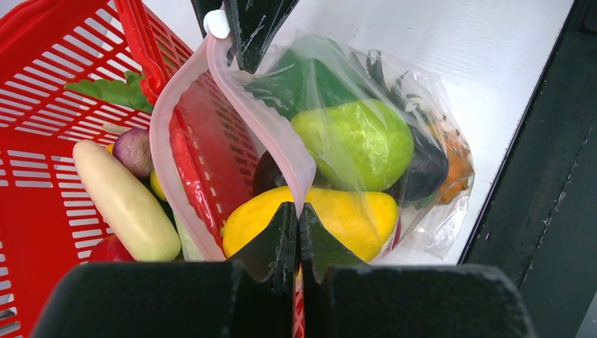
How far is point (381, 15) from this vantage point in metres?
0.42

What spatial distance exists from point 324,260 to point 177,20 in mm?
584

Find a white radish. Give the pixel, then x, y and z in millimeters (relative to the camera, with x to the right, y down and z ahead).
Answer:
[127,201], at (-218, 36, 377)

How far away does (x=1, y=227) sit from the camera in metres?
0.36

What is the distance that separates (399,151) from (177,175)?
0.16 metres

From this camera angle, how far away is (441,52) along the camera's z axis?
15.68 inches

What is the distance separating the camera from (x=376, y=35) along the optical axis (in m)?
0.42

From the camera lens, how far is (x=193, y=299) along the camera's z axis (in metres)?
0.03

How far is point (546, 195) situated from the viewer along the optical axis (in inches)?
13.96

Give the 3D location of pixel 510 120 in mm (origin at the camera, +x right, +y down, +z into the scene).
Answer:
(254, -63, 370)

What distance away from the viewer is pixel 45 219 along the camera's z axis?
40.0 centimetres

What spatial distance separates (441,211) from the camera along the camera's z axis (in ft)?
1.24

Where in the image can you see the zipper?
[262,124]

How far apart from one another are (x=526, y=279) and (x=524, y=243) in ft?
0.14

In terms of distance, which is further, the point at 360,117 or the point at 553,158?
the point at 553,158

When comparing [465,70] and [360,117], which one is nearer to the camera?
[360,117]

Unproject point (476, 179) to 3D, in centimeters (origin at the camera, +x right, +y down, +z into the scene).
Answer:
(21.5, 0.9, 37.7)

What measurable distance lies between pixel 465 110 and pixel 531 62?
3.65 inches

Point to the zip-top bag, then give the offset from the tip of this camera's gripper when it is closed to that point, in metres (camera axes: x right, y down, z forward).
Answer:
(440, 236), offset (0.174, 0.062, 0.232)

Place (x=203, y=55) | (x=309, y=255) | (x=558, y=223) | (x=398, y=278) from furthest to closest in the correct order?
(x=558, y=223) → (x=203, y=55) → (x=309, y=255) → (x=398, y=278)
